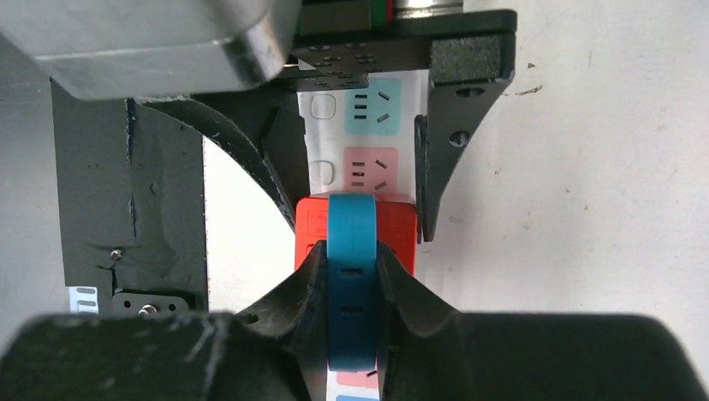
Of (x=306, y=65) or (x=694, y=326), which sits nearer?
(x=306, y=65)

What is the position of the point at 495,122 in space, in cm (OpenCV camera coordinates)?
(9.3, -5.2, 24.3)

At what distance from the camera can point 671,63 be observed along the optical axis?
22.5 cm

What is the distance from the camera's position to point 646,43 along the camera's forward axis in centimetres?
22.6

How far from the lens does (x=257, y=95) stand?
0.500 feet

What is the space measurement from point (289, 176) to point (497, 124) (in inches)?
5.74

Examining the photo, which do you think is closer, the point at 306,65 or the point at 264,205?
the point at 306,65

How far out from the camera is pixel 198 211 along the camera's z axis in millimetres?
283

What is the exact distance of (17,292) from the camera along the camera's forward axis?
31.6cm

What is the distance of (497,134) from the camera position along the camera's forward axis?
244mm

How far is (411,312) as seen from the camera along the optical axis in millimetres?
79

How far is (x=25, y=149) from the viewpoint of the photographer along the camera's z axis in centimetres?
30.1

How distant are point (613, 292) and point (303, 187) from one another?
21.7 cm

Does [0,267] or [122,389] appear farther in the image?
[0,267]

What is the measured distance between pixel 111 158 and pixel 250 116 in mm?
206

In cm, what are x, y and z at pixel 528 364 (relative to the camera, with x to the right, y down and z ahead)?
(1.5, 1.4, 3.1)

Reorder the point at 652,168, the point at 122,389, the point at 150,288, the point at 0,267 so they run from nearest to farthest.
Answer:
the point at 122,389
the point at 652,168
the point at 150,288
the point at 0,267

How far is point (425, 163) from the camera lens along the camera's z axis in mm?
150

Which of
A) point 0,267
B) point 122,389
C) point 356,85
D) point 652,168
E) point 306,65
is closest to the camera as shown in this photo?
point 122,389

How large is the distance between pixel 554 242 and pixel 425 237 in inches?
4.41

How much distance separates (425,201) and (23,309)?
0.364m

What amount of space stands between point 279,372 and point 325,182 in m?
0.183

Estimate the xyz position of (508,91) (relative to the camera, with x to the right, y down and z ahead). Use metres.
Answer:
(0.100, -0.071, 0.240)
